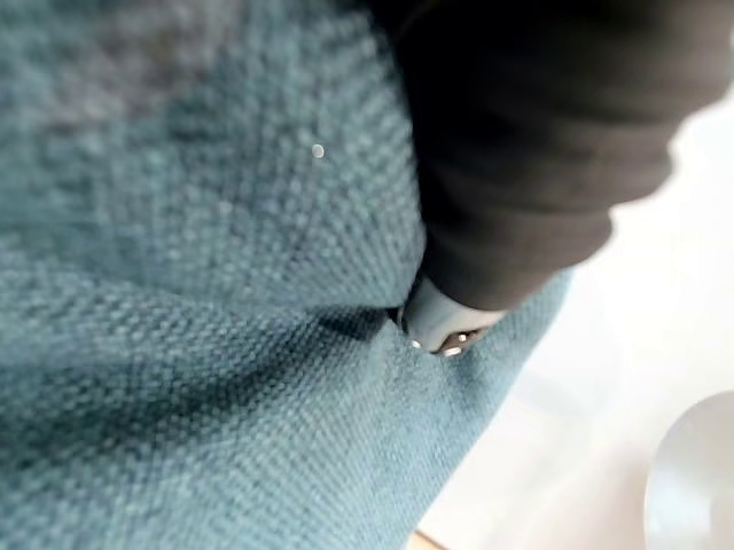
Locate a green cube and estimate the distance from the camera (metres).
Not visible.
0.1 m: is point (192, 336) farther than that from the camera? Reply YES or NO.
NO.
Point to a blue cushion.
(172, 287)
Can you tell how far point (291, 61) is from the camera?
0.049 m.
